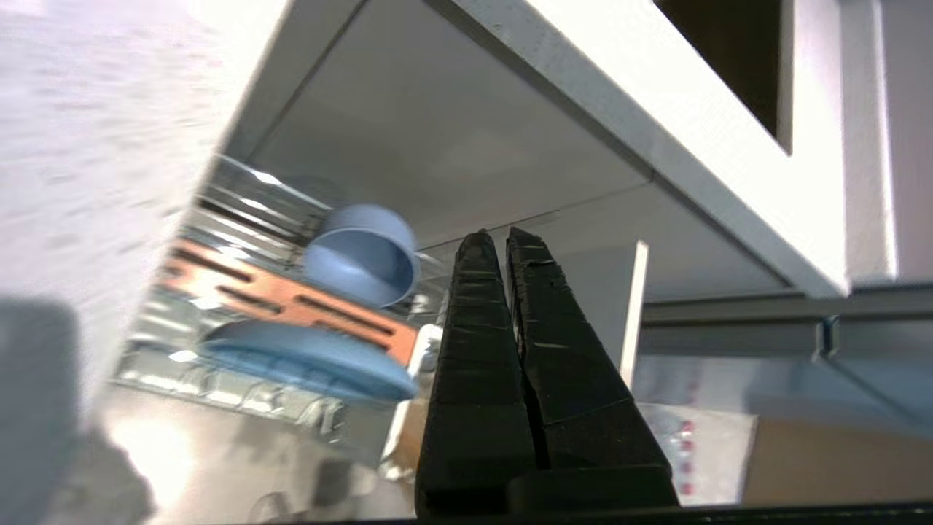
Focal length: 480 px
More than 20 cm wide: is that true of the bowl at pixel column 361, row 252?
no
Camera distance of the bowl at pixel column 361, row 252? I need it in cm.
47.4 cm
